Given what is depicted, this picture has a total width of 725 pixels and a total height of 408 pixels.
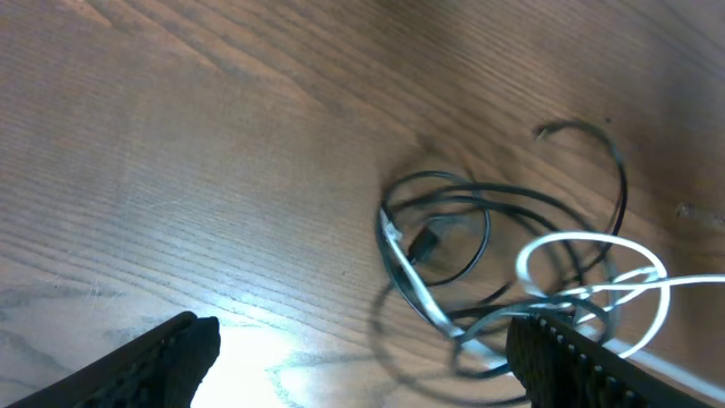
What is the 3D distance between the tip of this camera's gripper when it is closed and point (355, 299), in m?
0.225

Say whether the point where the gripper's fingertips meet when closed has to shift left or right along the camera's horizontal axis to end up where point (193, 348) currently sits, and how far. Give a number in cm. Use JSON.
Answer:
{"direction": "left", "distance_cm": 4.1}

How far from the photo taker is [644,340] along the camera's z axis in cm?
39.6

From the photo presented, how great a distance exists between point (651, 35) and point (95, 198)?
52.6 centimetres

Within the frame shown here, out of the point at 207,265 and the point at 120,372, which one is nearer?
the point at 120,372

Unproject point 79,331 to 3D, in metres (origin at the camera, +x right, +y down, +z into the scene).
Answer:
(-0.209, 0.093, 0.267)

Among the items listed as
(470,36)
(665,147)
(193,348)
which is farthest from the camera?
(665,147)

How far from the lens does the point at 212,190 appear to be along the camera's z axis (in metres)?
0.282

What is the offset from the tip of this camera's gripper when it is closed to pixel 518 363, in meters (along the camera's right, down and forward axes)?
(0.043, 0.010, 0.005)

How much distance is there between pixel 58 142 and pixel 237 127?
0.121 m

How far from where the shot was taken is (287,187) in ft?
0.968

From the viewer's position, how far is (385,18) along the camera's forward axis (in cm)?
30.4

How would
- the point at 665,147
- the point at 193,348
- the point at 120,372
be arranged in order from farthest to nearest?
1. the point at 665,147
2. the point at 193,348
3. the point at 120,372

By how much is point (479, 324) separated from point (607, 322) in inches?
5.57

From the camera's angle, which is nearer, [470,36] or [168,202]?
[168,202]

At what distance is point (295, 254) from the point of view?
0.300m

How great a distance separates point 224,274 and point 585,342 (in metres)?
0.265

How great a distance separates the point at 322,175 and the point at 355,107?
0.204ft

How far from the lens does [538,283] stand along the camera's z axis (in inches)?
14.11

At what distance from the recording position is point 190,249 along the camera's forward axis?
281mm

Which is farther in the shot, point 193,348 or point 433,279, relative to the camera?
point 433,279

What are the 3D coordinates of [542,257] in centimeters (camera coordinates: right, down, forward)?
(17.2, 5.2, 35.7)

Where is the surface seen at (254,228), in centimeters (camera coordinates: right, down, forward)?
(-8.8, 1.9, 29.1)

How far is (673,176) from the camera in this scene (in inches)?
15.36

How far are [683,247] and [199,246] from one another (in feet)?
1.614

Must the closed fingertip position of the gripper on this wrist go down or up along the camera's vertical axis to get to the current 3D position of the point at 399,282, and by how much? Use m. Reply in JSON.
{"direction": "down", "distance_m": 0.035}

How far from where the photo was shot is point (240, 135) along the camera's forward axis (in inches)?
11.18
